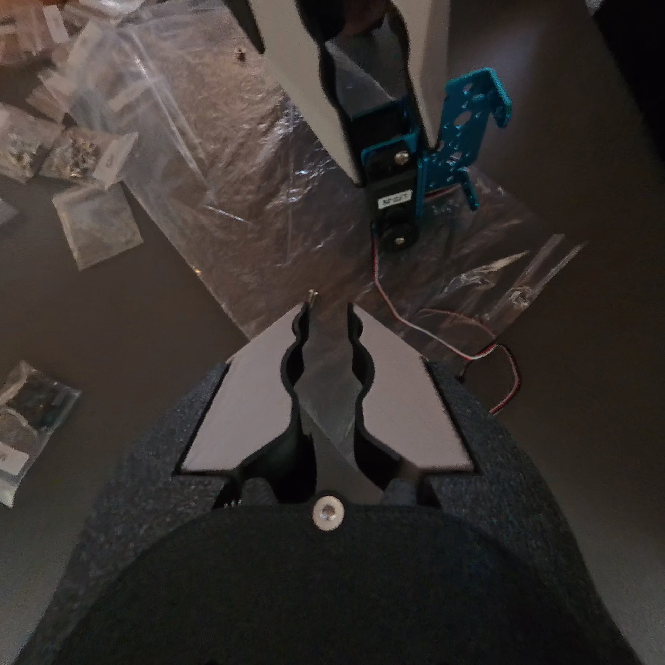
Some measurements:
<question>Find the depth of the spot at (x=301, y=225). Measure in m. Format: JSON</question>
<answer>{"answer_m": 0.171}</answer>
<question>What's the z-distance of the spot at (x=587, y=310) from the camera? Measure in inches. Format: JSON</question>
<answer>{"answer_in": 6.2}</answer>
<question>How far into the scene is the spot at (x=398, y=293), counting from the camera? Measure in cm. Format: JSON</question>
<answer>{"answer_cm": 16.1}</answer>
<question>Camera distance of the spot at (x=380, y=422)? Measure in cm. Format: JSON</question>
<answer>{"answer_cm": 7.4}</answer>
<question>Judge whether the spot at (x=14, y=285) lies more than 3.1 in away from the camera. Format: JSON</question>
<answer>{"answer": true}</answer>
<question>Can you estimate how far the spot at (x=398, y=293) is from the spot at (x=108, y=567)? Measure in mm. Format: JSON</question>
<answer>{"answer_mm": 150}</answer>
